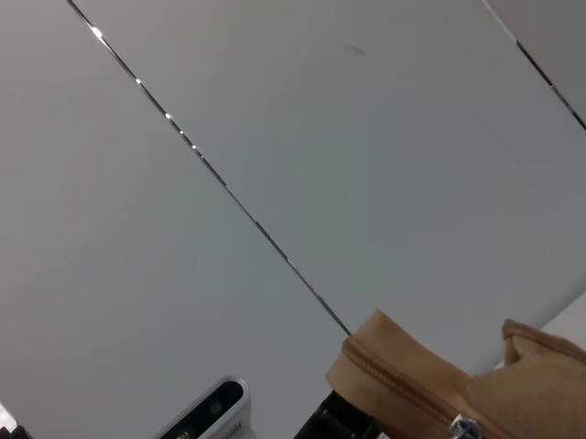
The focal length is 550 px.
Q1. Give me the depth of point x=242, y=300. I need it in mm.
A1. Approx. 689 mm

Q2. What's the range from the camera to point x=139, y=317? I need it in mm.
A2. Approx. 681 mm

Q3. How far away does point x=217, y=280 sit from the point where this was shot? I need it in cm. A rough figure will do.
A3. Approx. 69 cm

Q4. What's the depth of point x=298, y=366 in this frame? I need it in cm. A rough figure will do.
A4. Approx. 69 cm

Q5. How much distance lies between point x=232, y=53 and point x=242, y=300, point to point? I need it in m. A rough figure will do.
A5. Approx. 0.31 m

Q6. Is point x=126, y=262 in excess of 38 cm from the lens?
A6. Yes

